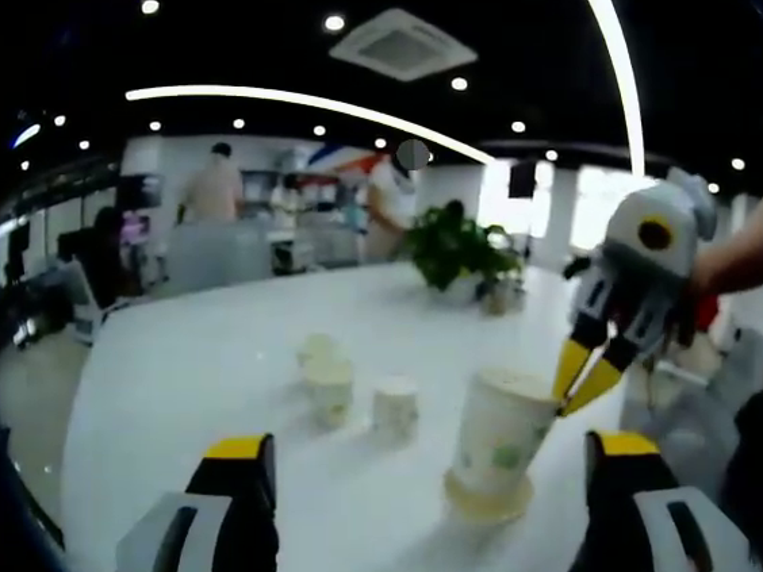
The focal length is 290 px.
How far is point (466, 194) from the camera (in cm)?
597.9
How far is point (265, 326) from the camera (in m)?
0.632
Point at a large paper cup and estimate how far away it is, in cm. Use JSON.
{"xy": [499, 448], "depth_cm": 15.9}
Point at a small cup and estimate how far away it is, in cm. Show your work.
Position in the image: (397, 410)
Edges: (372, 407), (417, 407)
Size in the image = 417 - 372 = 45 px
Actual size: about 5.2 cm
Distance = focal length * actual size / size in the image = 290 * 5.2 / 45 = 33.5 cm
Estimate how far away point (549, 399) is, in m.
0.156
